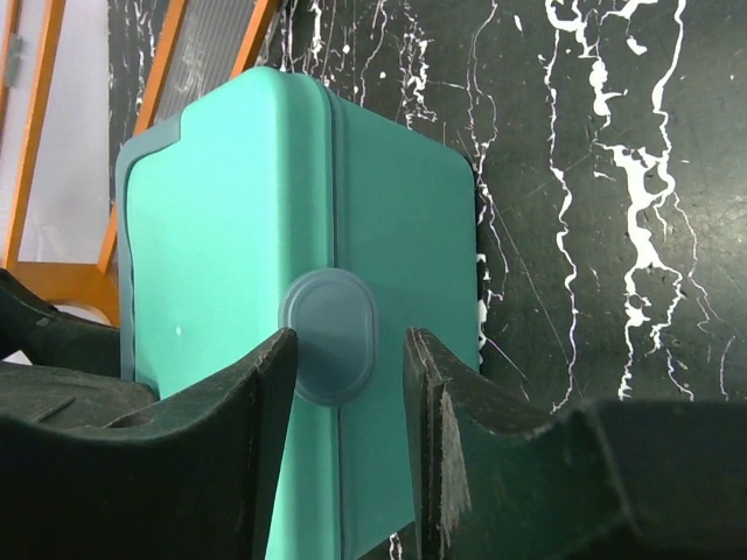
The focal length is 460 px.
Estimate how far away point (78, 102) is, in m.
0.672
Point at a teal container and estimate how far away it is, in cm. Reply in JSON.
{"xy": [278, 207], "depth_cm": 16.6}
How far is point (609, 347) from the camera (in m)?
0.230
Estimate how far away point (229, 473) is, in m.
0.081
